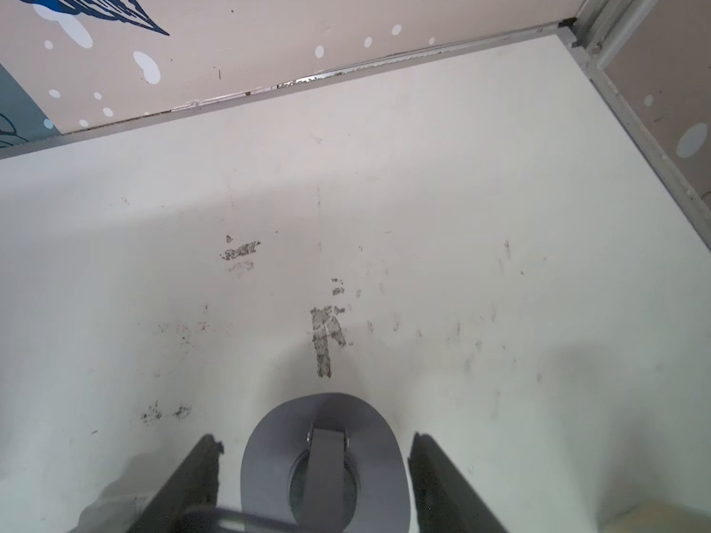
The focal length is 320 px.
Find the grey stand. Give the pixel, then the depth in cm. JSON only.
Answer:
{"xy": [272, 462], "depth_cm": 15.8}

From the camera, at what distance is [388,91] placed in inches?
12.30

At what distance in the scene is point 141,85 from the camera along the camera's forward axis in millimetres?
291

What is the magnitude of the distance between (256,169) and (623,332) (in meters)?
0.293

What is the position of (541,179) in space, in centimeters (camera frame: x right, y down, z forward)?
(14.9, -6.6, 28.2)

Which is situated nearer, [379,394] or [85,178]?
[379,394]

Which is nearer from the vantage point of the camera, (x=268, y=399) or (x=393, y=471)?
(x=393, y=471)

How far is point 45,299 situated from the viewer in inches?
8.63

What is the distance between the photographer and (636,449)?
8.42 inches

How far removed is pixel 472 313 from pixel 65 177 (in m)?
0.359

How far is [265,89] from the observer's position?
33.0 cm

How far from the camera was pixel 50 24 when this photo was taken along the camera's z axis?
0.232m

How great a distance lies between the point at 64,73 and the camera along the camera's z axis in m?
0.261

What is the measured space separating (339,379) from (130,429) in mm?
142

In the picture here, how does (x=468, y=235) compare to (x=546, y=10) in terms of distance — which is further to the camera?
(x=546, y=10)

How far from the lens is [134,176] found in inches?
10.36

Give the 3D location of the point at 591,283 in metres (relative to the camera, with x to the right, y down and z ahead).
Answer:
(0.166, 0.011, 0.251)

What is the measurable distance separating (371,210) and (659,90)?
31.5 centimetres
